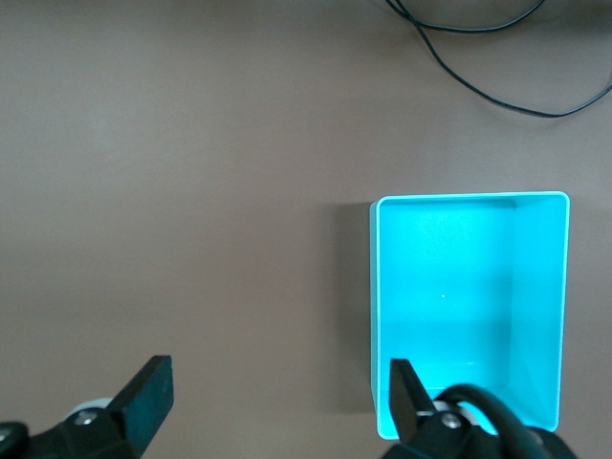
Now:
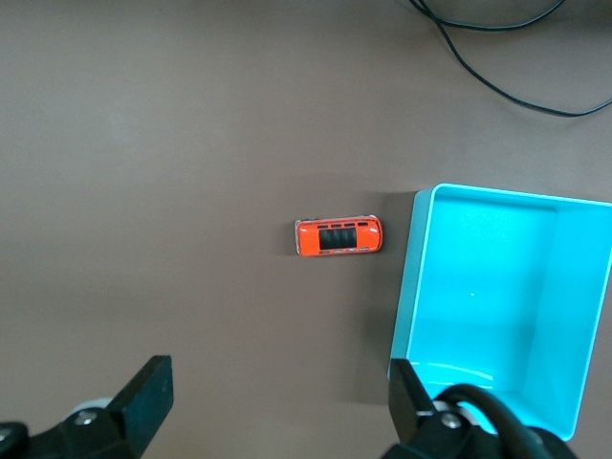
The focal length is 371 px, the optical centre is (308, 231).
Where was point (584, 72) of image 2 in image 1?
[564, 73]
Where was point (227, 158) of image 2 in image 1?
[209, 162]
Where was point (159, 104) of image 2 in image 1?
[141, 109]
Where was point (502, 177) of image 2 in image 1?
[484, 178]
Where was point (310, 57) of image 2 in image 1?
[290, 61]
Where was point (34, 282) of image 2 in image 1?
[19, 287]
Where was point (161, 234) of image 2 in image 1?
[144, 238]
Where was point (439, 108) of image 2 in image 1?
[420, 110]
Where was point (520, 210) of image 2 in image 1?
[503, 211]
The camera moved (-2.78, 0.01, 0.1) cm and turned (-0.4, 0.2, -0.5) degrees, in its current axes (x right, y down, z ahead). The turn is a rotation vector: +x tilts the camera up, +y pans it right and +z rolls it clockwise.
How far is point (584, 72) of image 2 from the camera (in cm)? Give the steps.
Match in image 1: (564, 73)
Lens distortion: small
Corrected for the turn = (564, 73) rotated by (0.4, -0.2, 0.5) degrees = (564, 73)
Disparity in x = 564 − 584 = -20 px
Pixels from centre = 564 − 308 = 256 px
Depth = (focal length × move right − pixels from centre × move ahead) ÷ disparity = (371 × (-2.78) − 256 × 0.1) ÷ (-20) = (-1031.38 − 25.6) ÷ (-20) = -1056.98 ÷ (-20) = 52.8 cm
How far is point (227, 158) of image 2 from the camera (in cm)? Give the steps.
Match in image 1: (209, 162)
Lens distortion: small
Corrected for the turn = (209, 162) rotated by (0.4, -0.2, 0.5) degrees = (208, 158)
Disparity in x = 208 − 227 = -19 px
Pixels from centre = 208 − 308 = -100 px
Depth = (focal length × move right − pixels from centre × move ahead) ÷ disparity = (371 × (-2.78) − (-100) × 0.1) ÷ (-19) = (-1031.38 − (-10)) ÷ (-19) = -1021.38 ÷ (-19) = 53.8 cm
